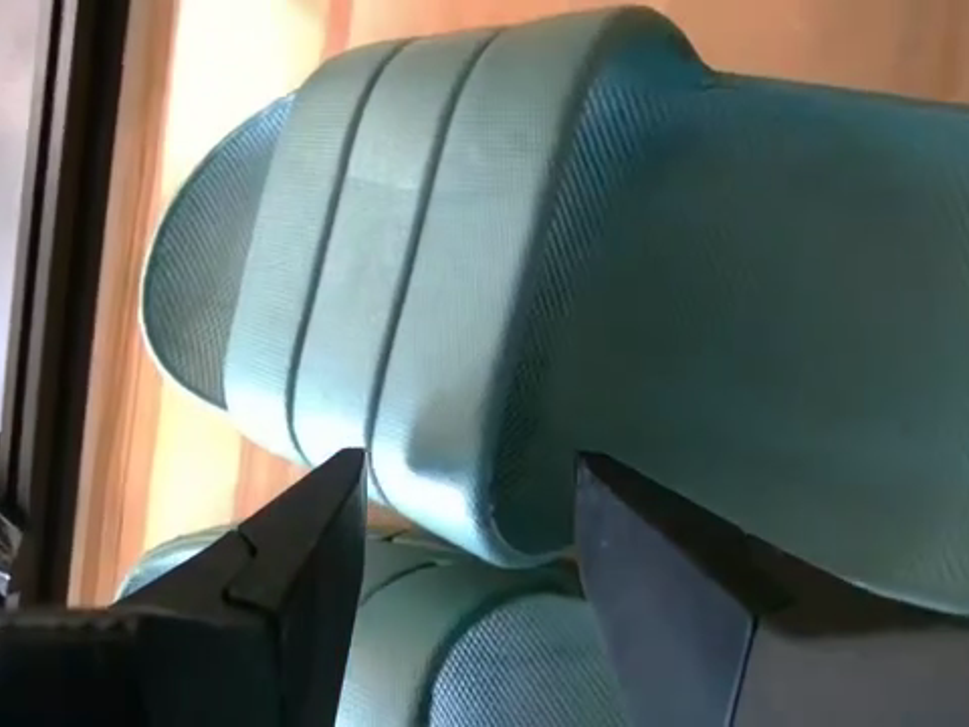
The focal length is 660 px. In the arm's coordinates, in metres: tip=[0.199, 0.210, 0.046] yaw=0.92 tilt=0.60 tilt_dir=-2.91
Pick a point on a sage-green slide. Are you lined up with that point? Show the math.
Sage-green slide: at (548, 245)
Going straight down, the gripper lands at: (481, 483)
Gap right in the image ≈ 0.012 m
Gap up in the image ≈ 0.039 m
Image right, in the arm's axes = (cos(yaw), sin(yaw)) = (cos(0.92), sin(0.92)) = (0.606, 0.796)
Image up, in the arm's axes = (-sin(yaw), cos(yaw)) = (-0.796, 0.606)
Move = gap right × image right + gap up × image up = 0.012 × (0.606, 0.796) + 0.039 × (-0.796, 0.606) = (-0.024, 0.033) m
Goal = tip + move = (0.199, 0.210) + (-0.024, 0.033) = (0.175, 0.243) m
Distance to move = √((-0.024)² + 0.033²) = 0.041 m
Lined up (within 0.02 m)? 0.041 ≥ 0.02, so no
